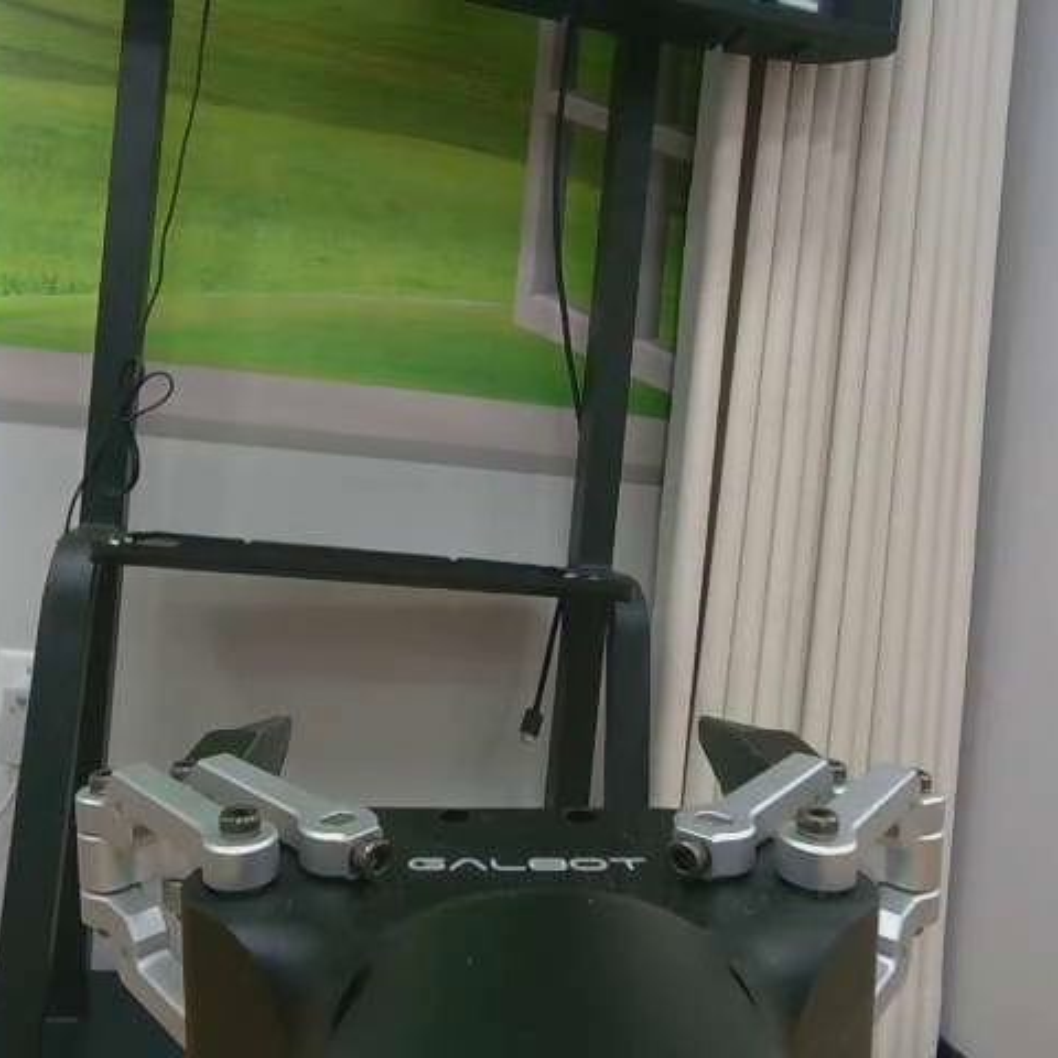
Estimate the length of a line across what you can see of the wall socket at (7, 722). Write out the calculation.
Real span ~ 12.9 cm
Endpoints: (4, 763), (15, 649)
Span in pixels = sqrt((15 - 4)**2 + (763 - 649)**2) = 115 px
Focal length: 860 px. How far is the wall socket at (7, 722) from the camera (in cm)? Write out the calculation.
Distance from the camera = focal length * real span / span in pixels = 860 * 12.9 / 115 = 96.5 cm
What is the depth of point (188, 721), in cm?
101.5
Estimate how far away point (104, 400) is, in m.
0.840
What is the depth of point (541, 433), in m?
1.072
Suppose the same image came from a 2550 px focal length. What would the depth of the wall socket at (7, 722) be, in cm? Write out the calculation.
Distance from the camera = focal length * real span / span in pixels = 2550 * 12.9 / 115 = 286.0 cm
